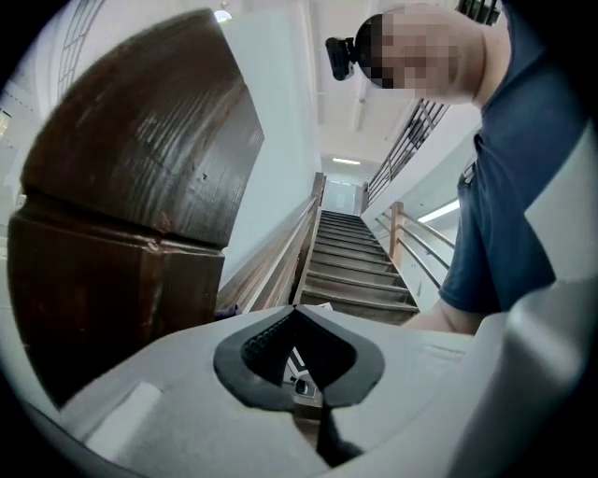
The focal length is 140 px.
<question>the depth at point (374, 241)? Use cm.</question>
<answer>It's roughly 259.0 cm from the lens.</answer>
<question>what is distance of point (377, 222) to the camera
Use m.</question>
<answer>Close to 2.884 m.</answer>
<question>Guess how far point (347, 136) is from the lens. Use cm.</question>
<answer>Estimated at 407.9 cm.</answer>
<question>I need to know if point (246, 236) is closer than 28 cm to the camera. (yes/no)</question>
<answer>no</answer>
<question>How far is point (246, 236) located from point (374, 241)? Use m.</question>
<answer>About 2.702 m apart.</answer>
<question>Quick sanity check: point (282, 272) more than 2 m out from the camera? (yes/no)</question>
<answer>no</answer>
